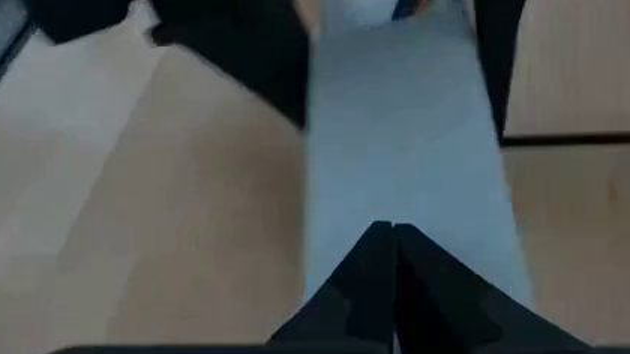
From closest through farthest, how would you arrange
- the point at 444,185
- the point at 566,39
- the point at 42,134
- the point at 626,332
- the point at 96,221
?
1. the point at 444,185
2. the point at 626,332
3. the point at 566,39
4. the point at 96,221
5. the point at 42,134

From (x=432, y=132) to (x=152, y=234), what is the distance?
0.15m

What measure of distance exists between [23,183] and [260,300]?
165mm

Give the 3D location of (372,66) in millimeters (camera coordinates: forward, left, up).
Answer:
(134, -16, 30)

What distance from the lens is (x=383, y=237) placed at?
0.10 m

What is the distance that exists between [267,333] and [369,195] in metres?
0.09

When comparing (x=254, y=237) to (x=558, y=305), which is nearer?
(x=558, y=305)

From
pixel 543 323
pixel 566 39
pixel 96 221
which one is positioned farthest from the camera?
pixel 96 221

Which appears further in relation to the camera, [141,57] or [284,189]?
[141,57]

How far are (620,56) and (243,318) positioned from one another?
0.18 metres

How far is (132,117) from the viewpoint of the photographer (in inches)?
10.46

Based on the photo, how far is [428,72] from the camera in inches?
4.99

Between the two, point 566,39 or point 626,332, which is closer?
point 626,332

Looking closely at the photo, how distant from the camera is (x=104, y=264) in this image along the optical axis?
0.22 m

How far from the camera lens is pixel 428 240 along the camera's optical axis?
93 mm

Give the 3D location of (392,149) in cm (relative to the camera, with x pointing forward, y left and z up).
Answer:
(11.7, -1.9, 0.7)

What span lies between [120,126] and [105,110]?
0.068 feet

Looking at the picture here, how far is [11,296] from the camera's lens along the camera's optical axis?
232mm

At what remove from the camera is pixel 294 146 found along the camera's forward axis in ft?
0.71

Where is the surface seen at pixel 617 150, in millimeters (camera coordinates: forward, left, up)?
(164, -107, 9)

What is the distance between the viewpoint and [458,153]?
0.367 feet

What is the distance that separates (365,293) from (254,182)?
0.481 feet

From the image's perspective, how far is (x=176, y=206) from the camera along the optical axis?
8.80 inches
